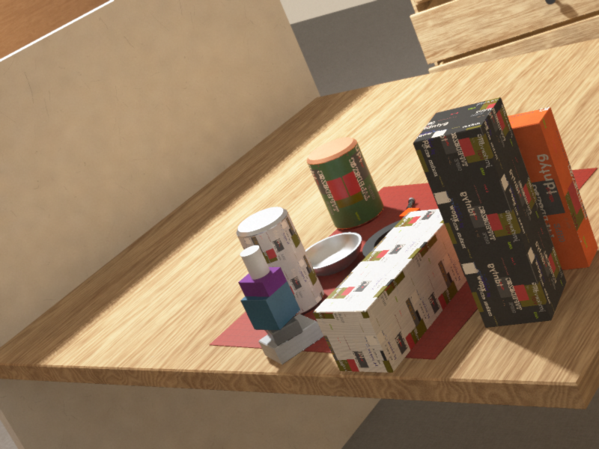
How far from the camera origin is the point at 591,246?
104.2 centimetres

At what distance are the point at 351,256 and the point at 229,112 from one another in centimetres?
75.5

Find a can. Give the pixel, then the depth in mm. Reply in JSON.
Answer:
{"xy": [345, 183], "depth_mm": 1351}

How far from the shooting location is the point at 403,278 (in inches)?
40.36

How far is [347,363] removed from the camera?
103.2 centimetres

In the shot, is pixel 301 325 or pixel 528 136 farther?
pixel 301 325

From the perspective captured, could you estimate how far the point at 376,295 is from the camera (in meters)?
1.00

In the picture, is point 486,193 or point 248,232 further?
point 248,232

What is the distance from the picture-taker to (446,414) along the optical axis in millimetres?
2061

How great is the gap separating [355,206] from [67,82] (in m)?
0.58

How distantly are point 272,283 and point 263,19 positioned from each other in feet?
3.44

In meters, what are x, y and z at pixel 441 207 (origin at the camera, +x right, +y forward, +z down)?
(0.135, 0.959, -0.016)

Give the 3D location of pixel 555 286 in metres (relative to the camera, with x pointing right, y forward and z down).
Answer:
(0.252, 0.993, 0.062)

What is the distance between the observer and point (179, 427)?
1783 millimetres

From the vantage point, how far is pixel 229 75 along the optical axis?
194.0 centimetres

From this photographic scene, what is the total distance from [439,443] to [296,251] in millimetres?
938

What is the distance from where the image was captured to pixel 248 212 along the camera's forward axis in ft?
5.34
